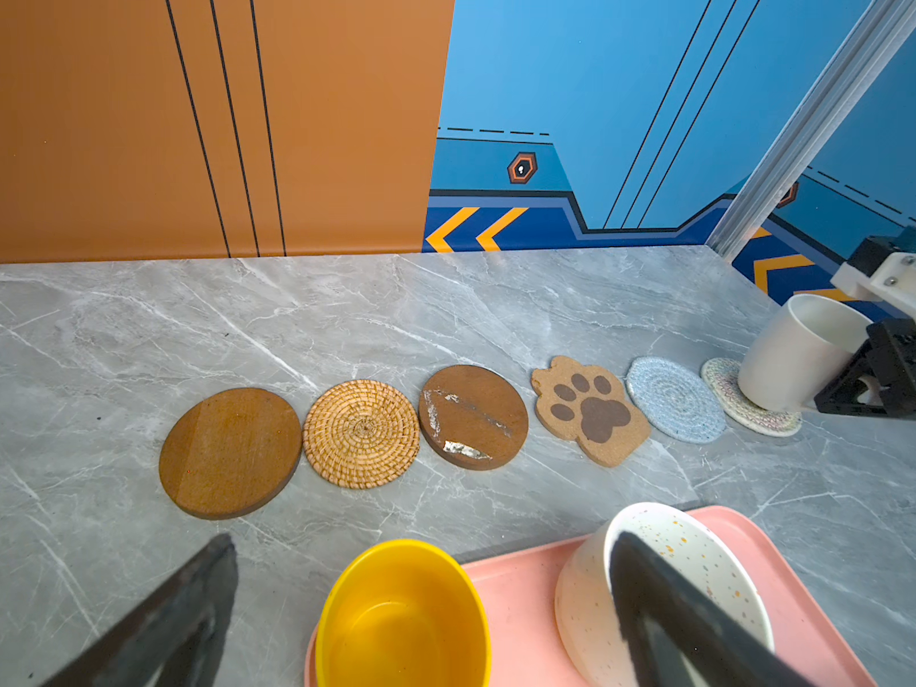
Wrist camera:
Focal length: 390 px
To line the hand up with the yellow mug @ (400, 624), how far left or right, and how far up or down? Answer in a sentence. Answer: The move is 0.014 m to the left and 0.191 m down.
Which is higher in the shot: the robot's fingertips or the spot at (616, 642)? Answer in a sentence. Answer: In the shot, the robot's fingertips appear higher than the spot at (616, 642).
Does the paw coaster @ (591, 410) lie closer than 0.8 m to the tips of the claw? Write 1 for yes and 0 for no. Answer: 1
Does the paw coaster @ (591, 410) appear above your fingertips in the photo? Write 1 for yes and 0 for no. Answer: 1.
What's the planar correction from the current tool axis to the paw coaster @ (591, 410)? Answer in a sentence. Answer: To center the paw coaster @ (591, 410) on the tool axis, the gripper moves 0.180 m to the right and 0.159 m down.
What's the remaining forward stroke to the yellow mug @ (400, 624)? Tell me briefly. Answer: Something like 0.090 m.
